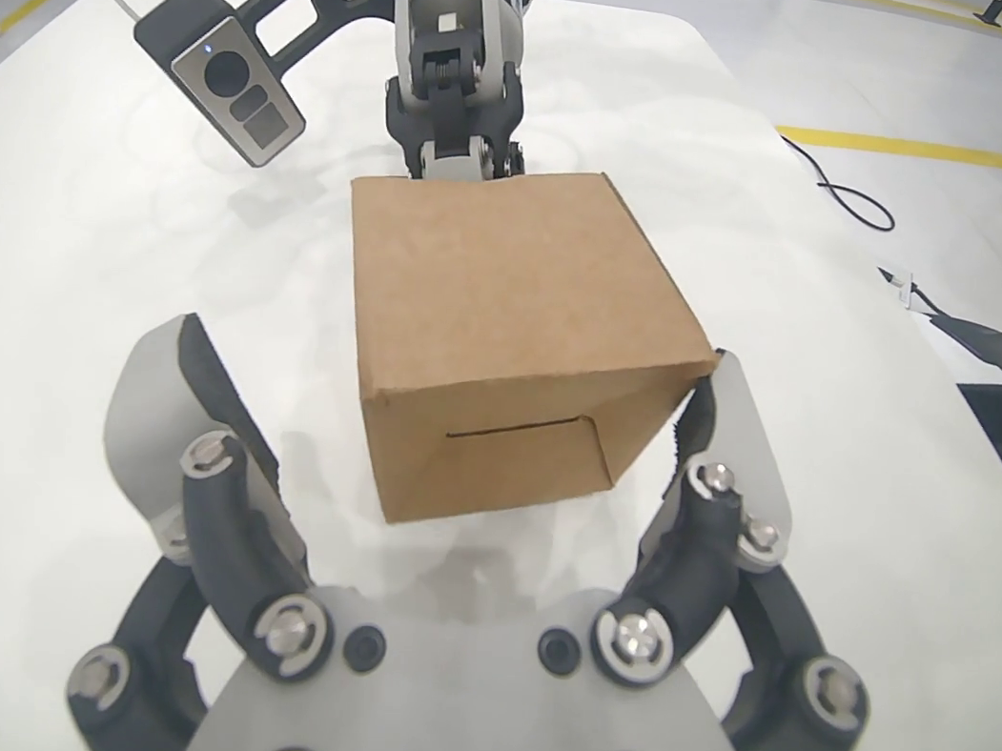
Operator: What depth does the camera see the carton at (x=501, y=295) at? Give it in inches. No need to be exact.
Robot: 4
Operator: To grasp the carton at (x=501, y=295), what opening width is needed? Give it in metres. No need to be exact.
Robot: 0.08
